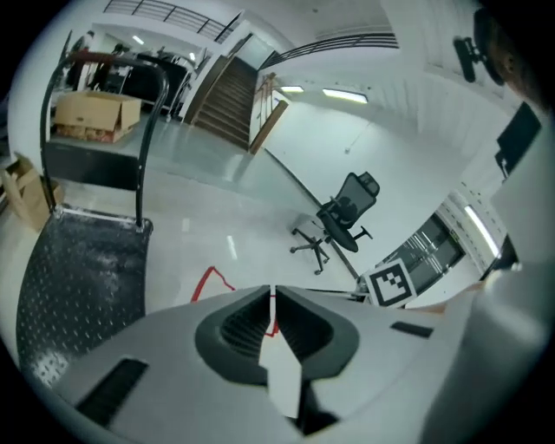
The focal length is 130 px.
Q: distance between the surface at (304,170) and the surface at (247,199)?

It's about 242.3 cm.

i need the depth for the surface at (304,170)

It's roughly 309.9 cm from the lens.

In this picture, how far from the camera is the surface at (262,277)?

Approximately 96.4 cm.

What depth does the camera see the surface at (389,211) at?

Roughly 171.0 cm from the viewpoint.

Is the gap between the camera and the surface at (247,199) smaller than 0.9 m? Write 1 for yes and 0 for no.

0

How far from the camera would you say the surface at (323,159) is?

About 274.9 cm.

